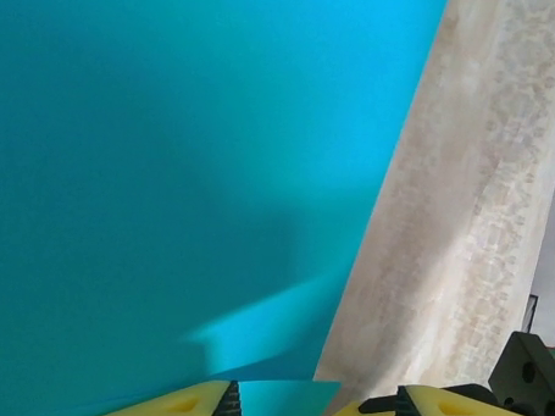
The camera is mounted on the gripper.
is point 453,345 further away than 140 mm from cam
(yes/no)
yes

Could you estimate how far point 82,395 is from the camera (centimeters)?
I'd say 7.4 cm.

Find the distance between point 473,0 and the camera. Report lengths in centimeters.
Depth: 17.0 cm.

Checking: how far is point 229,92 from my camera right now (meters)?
Point 229,92 sits about 0.085 m away.

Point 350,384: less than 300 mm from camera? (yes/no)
yes

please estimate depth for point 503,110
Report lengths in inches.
Looks like 9.4 in.

